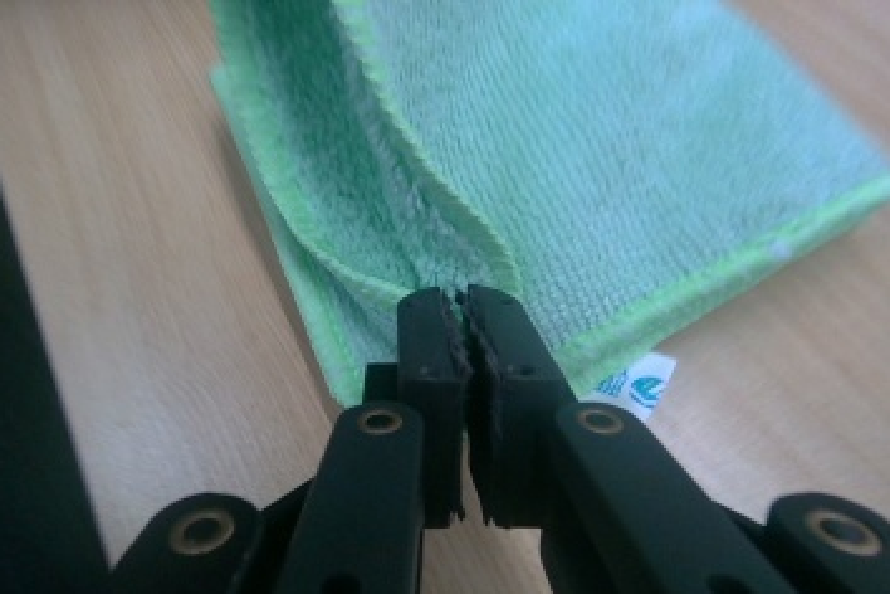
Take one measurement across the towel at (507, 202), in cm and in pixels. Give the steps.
Real size ≈ 13.1 cm
Opposite edges: (260, 202), (883, 202)
Apparent size = 883 - 260 = 623 px
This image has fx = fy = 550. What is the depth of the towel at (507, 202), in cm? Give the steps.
Distance from the camera = focal length * real size / apparent size = 550 * 13.1 / 623 = 11.6 cm
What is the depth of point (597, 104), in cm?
12.9
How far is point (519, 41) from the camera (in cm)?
13.8
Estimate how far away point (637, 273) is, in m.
0.106
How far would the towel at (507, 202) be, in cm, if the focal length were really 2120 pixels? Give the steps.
Distance from the camera = focal length * real size / apparent size = 2120 * 13.1 / 623 = 44.6 cm
